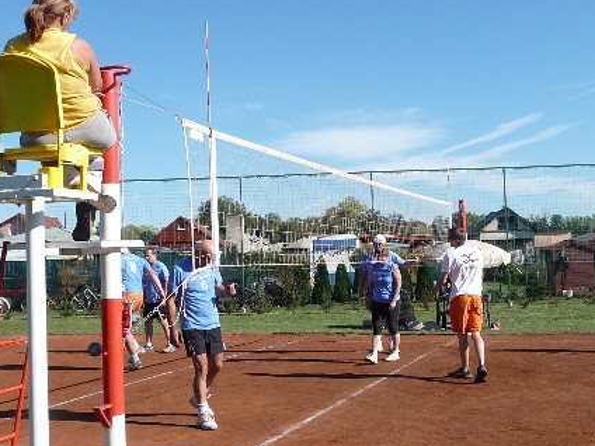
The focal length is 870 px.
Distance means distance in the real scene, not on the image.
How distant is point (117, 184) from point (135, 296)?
27.4 ft

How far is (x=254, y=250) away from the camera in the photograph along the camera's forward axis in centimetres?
1428

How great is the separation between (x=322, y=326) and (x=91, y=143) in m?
16.0

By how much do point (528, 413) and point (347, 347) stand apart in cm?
695

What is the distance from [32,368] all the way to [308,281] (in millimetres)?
22814

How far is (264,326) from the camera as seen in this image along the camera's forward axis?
21101 mm

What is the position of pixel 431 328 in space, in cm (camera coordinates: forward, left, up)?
(1879, -289, -228)

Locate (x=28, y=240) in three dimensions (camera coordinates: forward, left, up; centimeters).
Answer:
(461, 141, -9)

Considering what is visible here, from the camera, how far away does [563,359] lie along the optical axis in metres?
12.8

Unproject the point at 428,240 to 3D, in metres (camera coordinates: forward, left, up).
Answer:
(22.24, -3.35, -0.45)

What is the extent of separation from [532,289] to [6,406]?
1926 centimetres

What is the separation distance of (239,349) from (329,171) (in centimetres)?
359

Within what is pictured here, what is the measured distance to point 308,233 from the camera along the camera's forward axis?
16773 millimetres

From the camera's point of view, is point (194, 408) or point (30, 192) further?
point (194, 408)

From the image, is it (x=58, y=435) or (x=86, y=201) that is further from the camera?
(x=58, y=435)

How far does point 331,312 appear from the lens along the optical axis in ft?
82.7

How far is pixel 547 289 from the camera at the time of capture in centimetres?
2637

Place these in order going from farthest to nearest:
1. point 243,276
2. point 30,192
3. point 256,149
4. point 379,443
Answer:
point 243,276 → point 256,149 → point 379,443 → point 30,192

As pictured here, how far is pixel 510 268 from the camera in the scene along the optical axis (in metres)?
26.4

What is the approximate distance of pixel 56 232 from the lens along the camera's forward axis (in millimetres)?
27946

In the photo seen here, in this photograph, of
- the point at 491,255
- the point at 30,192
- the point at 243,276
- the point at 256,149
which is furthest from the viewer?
the point at 243,276

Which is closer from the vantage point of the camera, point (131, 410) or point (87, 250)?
point (87, 250)

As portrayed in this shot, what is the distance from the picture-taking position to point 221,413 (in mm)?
9275
